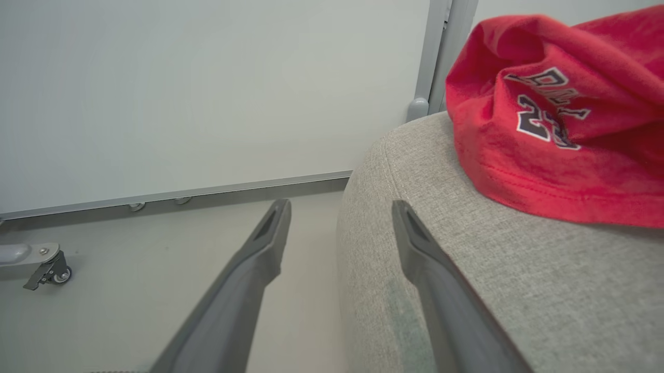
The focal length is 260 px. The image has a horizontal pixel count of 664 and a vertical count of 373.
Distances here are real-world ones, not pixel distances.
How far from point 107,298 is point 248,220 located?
295 mm

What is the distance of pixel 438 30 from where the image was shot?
1.372ft

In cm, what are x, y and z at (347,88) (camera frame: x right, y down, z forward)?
(2.9, -17.7, 46.0)

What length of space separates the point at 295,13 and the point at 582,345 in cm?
45.2

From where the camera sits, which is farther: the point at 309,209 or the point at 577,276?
the point at 309,209

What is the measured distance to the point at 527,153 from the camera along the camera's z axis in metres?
0.12

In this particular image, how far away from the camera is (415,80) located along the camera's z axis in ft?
1.54

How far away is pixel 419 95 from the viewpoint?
0.49 m

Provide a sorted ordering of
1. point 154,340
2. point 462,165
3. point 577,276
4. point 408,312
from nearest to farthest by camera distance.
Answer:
point 577,276, point 408,312, point 462,165, point 154,340

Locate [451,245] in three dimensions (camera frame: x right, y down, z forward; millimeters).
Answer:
(63, 32, 134)

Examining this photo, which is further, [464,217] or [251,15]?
[251,15]

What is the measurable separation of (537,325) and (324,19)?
0.43 meters

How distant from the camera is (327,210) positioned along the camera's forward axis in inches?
23.65

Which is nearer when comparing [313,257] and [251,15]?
[251,15]

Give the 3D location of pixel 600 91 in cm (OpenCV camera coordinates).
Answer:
(11.7, -4.1, 10.5)

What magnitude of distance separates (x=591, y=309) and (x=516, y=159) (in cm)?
7.0

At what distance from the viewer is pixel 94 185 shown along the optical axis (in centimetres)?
52.0

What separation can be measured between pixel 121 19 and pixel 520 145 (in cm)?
50.2

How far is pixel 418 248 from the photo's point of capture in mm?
82

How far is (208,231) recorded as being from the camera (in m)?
0.57

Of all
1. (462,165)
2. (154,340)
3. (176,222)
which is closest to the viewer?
(462,165)

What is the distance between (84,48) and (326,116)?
391 millimetres

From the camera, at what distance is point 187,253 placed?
533 millimetres
